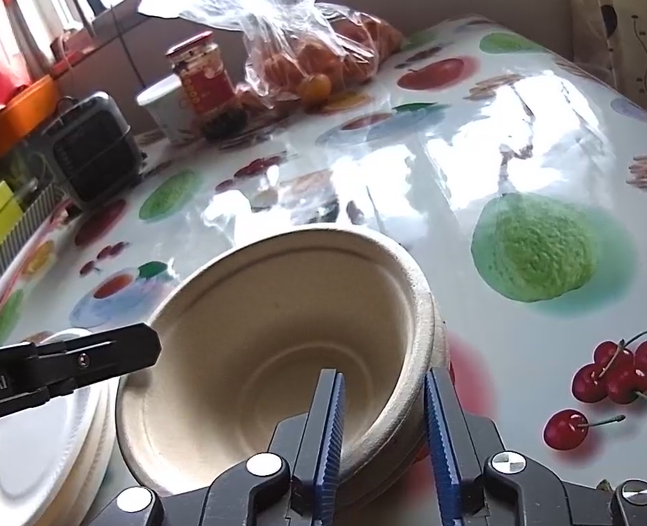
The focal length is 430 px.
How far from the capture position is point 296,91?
492 mm

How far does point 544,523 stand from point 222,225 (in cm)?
33.4

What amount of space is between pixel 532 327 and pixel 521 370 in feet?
0.079

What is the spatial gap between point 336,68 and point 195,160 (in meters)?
0.203

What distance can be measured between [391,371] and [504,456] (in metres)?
0.088

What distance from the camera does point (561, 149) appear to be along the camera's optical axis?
0.871ft

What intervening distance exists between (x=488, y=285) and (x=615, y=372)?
82 mm

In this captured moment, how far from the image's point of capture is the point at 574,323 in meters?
0.174

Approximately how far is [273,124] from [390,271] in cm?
38.8

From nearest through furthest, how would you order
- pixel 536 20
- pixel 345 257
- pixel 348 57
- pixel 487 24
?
pixel 345 257
pixel 348 57
pixel 487 24
pixel 536 20

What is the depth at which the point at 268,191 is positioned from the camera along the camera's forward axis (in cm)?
37.4

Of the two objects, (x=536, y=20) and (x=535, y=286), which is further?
(x=536, y=20)

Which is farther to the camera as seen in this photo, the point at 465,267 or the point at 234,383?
the point at 465,267

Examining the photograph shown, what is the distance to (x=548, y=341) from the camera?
17.4cm

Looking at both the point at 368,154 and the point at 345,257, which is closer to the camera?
the point at 345,257

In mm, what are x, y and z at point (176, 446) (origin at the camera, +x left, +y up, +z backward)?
(61, -73, -155)

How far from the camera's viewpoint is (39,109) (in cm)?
68.2

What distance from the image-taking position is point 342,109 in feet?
1.509

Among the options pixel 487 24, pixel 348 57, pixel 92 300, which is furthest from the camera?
pixel 487 24

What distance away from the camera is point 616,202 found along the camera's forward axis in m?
0.209

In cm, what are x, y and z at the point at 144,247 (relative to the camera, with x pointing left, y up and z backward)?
(17.2, 1.5, -38.8)

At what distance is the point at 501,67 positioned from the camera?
394 millimetres

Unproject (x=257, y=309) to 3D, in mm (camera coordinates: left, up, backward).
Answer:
(31, -21, -201)
